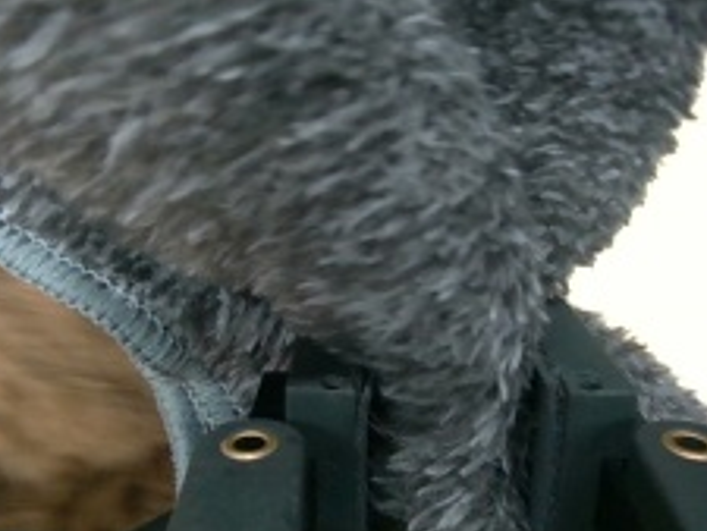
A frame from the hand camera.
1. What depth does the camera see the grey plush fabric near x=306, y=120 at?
6.9 cm
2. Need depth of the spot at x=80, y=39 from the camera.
6.3 cm
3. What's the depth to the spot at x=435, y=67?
7.3 cm
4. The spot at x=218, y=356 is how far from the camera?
9.0 cm
